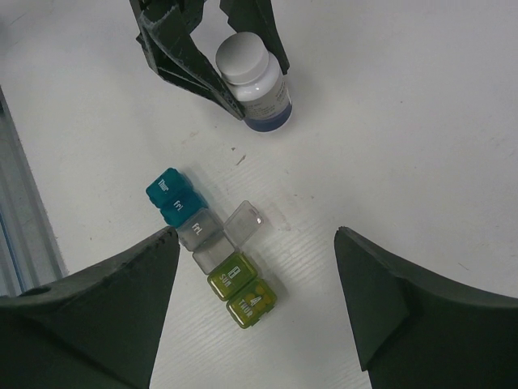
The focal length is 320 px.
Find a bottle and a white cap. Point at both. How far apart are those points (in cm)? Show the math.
Bottle: at (251, 70), depth ≈ 23.5 cm
White cap: at (241, 56), depth ≈ 23.9 cm
Offset across the image ≈ 1.5 cm
Depth offset = 23.9 − 23.5 = 0.4 cm
Total distance = √(offset across the image² + depth offset²) = √(1.5² + 0.4²) = 1.6 cm
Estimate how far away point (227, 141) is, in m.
0.348
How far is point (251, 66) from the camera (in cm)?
23.5
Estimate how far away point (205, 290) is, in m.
0.313
